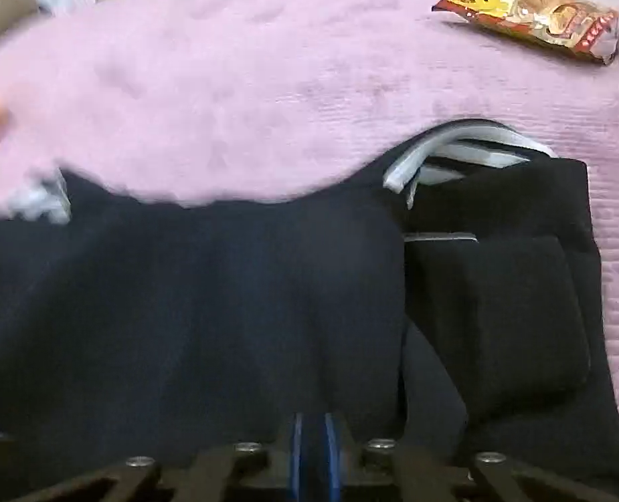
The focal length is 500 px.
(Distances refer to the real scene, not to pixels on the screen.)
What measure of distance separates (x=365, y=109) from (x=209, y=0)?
609mm

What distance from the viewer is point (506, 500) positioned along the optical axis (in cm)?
6.8

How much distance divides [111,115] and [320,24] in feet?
1.061

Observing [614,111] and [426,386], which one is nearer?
[426,386]

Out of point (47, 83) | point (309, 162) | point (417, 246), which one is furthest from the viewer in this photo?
point (47, 83)

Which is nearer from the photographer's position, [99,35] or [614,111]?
[614,111]

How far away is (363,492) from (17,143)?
2.018 ft

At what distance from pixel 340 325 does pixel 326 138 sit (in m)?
0.252

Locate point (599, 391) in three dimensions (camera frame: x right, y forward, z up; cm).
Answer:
(13.5, 19.6, -6.2)

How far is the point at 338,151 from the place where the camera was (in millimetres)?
406

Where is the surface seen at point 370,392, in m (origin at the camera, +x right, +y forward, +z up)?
(0.023, 0.178, -0.052)

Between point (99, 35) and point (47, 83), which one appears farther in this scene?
point (99, 35)

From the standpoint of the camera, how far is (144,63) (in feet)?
2.146

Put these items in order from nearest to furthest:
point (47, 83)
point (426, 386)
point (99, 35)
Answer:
point (426, 386) < point (47, 83) < point (99, 35)

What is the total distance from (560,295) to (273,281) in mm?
142

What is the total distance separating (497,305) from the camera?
226mm

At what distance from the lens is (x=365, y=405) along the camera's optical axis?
0.173 m

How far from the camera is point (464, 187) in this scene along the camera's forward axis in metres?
0.273

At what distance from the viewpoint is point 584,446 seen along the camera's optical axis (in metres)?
0.181

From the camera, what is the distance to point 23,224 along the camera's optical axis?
314 mm

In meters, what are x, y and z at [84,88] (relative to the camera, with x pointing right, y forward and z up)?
(-0.315, 0.628, 0.235)

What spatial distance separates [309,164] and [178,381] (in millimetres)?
245

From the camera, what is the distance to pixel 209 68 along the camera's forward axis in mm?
590
